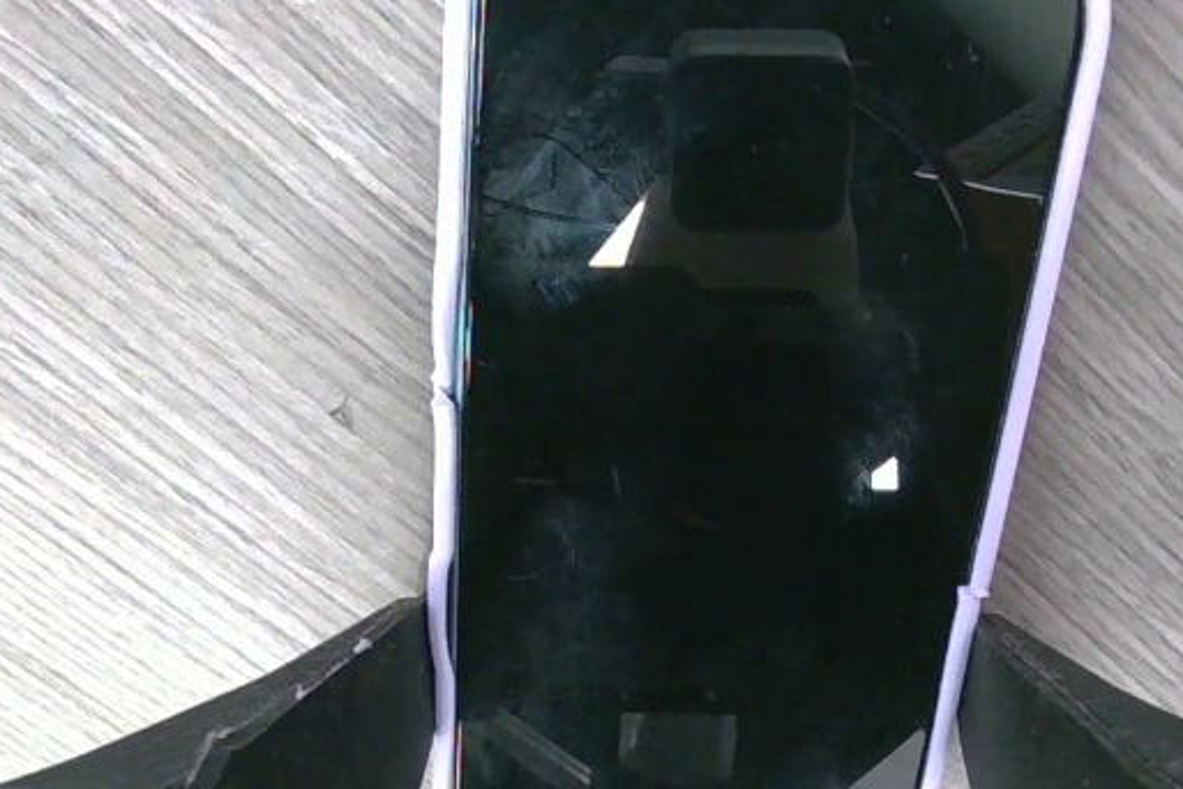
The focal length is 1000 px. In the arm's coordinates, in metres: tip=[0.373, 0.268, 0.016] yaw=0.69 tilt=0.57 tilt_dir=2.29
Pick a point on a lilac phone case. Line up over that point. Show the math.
Lilac phone case: pixel (1013, 421)
Spot straight below the gripper: (695, 627)
Gap right in the image ~ 0.041 m
Gap up in the image ~ 0.035 m
Image right, in the arm's axes = (cos(yaw), sin(yaw)) = (cos(0.69), sin(0.69)) = (0.771, 0.637)
Image up, in the arm's axes = (-sin(yaw), cos(yaw)) = (-0.637, 0.771)
Move = gap right * image right + gap up * image up = 0.041 * (0.771, 0.637) + 0.035 * (-0.637, 0.771) = (0.009, 0.053) m
Target = tip + move = (0.373, 0.268) + (0.009, 0.053) = (0.382, 0.321) m
Distance to move = sqrt(0.009**2 + 0.053**2) = 0.054 m
Lined up to begin with (within 0.02 m)? 0.054 >= 0.02, so no
